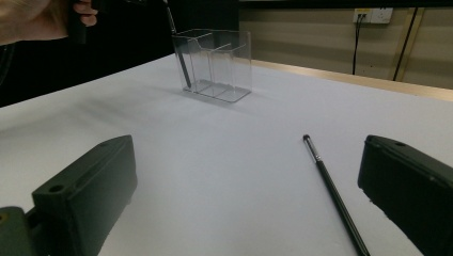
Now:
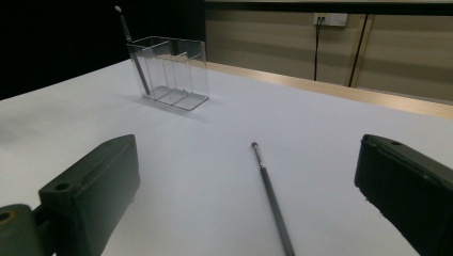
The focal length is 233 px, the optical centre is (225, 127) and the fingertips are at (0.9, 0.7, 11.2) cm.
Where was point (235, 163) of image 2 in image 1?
[286, 155]
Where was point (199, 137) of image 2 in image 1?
[244, 128]
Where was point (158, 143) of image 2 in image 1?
[202, 134]
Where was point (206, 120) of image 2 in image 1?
[251, 112]
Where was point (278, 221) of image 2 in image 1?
[345, 218]
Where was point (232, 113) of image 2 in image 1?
[277, 106]
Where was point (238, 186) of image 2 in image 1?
[293, 178]
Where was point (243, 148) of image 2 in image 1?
[293, 141]
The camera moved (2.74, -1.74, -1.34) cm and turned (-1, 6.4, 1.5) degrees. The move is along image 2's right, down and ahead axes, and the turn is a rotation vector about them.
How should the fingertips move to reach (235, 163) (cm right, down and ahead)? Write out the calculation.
Same point in image 1: (286, 155)
Lens distortion: small
Without the rotation = (286, 155) rotated by (1, -6.4, -1.5) degrees = (259, 149)
Parallax in x = 259 - 235 = 24 px
Pixels from centre = 259 - 225 = 34 px
Depth = (focal length · move right - pixels from centre · move ahead) / parallax = (233 · 2.74 - 34 · (-1.34)) / 24 = (638.42 - (-45.56)) / 24 = 683.98 / 24 = 28.5 cm
Right of the camera = (x - centre x) · depth / focal length = (235 - 225) · 28.5 / 233 = 1.2 cm
Down from the camera = (y - centre y) · depth / focal length = (163 - 127) · 28.5 / 233 = 4.4 cm
From the fingertips = (right, down, depth) - fingertips = (1.2, 4.4, 28.5) - (0.9, 0.7, 11.2) = (0.3, 3.7, 17.3) cm
Between the fingers? no
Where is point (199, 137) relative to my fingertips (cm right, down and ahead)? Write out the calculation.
Same point in image 1: (244, 128)
Lens distortion: small
Without the rotation = (244, 128) rotated by (1, -6.4, -1.5) degrees = (218, 124)
Parallax in x = 218 - 199 = 19 px
Pixels from centre = 218 - 225 = -7 px
Depth = (focal length · move right - pixels from centre · move ahead) / parallax = (233 · 2.74 - (-7) · (-1.34)) / 19 = (638.42 - 9.38) / 19 = 629.04 / 19 = 33.1 cm
Right of the camera ≈ -3.8 cm
Down from the camera ≈ 1.3 cm
From the fingertips = (right, down, depth) - fingertips = (-3.8, 1.3, 33.1) - (0.9, 0.7, 11.2) = (-4.7, 0.6, 21.9) cm
Between the fingers? no
